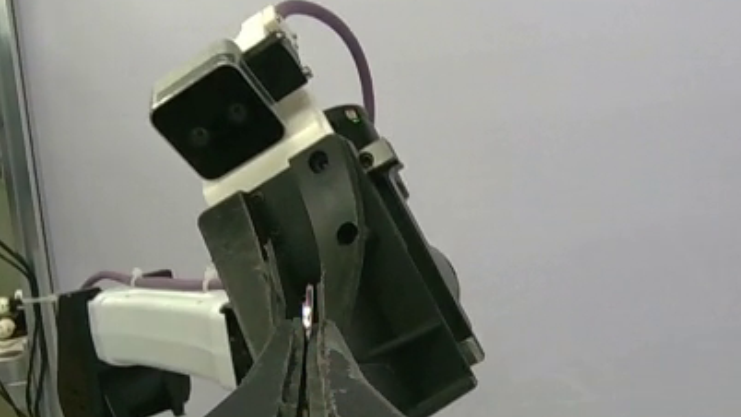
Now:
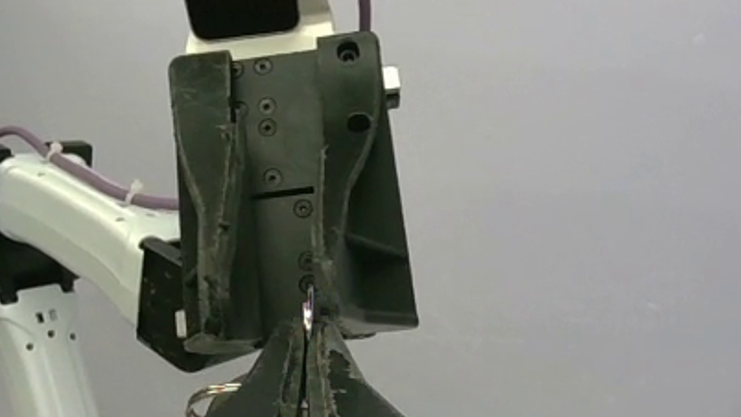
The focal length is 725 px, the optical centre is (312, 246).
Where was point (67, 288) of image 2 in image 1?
[178, 412]
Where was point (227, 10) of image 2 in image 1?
moved
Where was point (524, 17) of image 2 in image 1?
[588, 65]
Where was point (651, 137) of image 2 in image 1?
out of view
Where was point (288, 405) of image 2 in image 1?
on the gripper
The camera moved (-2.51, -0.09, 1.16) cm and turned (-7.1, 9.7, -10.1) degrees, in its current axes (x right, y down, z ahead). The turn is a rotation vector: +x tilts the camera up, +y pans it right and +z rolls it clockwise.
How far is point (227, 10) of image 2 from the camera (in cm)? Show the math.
Same point in image 1: it moved, so can't triangulate
Estimated depth ≈ 26.2 cm
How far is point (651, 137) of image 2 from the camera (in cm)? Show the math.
Same point in image 1: out of view, so can't triangulate
Estimated depth ≈ 79.5 cm
